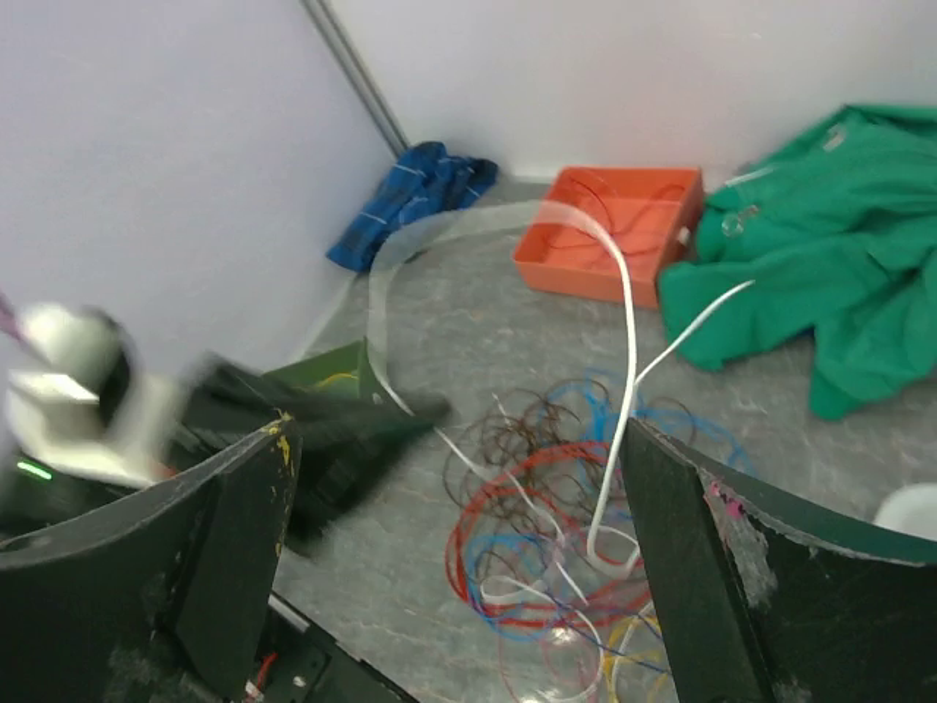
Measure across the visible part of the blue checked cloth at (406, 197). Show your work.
Actual size ≈ 26.7 cm
Edge pixels: (335, 243), (470, 158)
Size in pixels = √((470 - 335)² + (243 - 158)²) = 160 px
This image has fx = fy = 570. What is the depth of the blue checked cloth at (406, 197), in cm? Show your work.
Depth = focal length × actual size / size in pixels = 570 × 26.7 / 160 = 95.1 cm
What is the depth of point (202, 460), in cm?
27.1
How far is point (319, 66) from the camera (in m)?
0.90
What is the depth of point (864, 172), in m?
0.50
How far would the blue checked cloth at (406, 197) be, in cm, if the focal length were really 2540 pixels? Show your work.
Depth = focal length × actual size / size in pixels = 2540 × 26.7 / 160 = 423.9 cm
